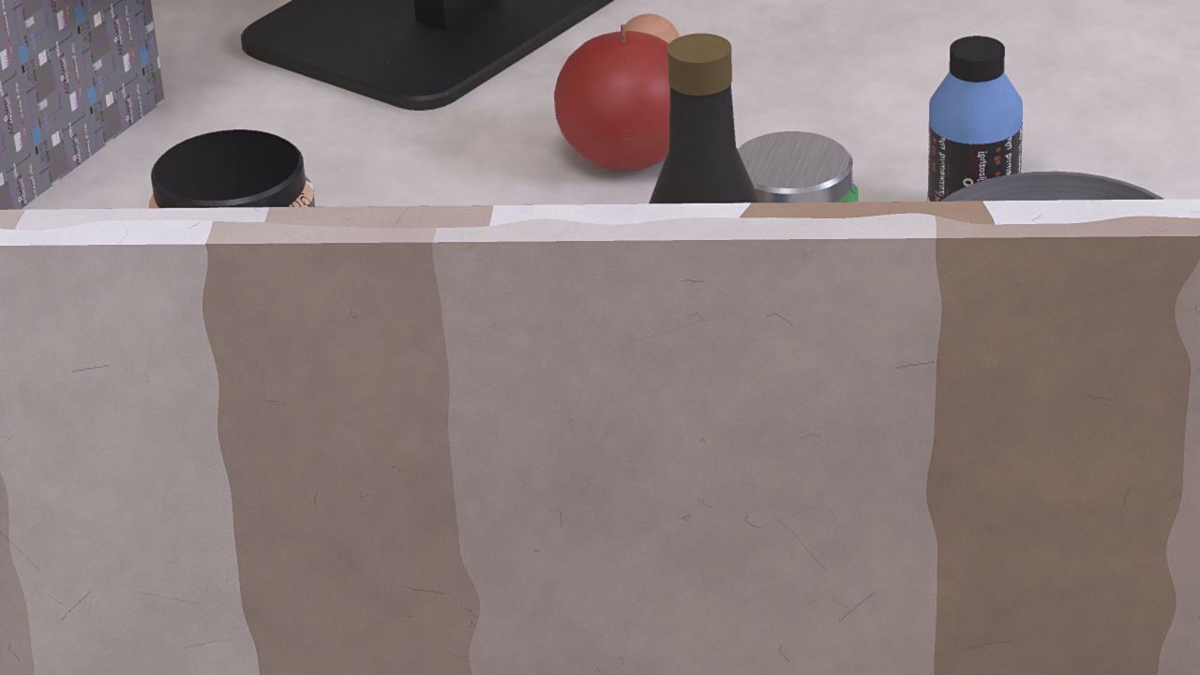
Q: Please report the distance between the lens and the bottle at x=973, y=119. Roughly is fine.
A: 167cm
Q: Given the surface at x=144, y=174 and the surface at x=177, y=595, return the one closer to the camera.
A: the surface at x=177, y=595
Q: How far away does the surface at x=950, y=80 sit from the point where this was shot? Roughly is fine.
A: 168cm
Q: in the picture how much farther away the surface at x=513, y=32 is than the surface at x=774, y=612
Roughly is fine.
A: 102cm
